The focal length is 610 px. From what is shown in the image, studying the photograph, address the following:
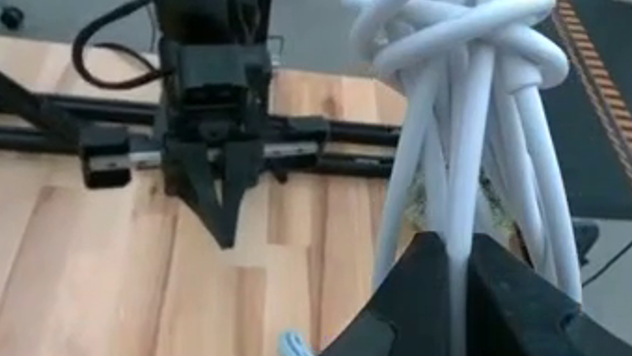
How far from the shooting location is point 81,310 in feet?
1.918

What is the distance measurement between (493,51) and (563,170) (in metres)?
2.140

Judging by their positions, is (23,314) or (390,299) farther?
(23,314)

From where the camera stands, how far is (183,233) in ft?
2.142

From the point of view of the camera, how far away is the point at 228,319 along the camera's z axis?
0.596 meters

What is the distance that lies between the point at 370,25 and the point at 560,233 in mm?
55

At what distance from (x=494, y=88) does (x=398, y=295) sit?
0.049 metres

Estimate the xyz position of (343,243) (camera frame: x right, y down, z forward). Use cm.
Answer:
(3.3, 7.1, 67.2)

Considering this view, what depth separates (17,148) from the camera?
0.692 metres

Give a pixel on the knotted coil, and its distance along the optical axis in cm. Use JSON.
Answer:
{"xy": [448, 0], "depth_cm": 10.4}

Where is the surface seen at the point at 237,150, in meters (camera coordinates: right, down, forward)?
(-0.058, -0.022, 0.473)

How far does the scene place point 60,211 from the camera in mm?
651

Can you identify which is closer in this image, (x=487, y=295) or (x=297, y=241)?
(x=487, y=295)

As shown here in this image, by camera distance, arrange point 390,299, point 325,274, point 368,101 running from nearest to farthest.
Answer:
point 390,299 → point 325,274 → point 368,101

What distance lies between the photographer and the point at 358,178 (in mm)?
737

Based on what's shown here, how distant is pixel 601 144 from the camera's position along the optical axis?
2204 mm

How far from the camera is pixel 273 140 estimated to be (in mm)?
501

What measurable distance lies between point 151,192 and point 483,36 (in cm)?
61.6
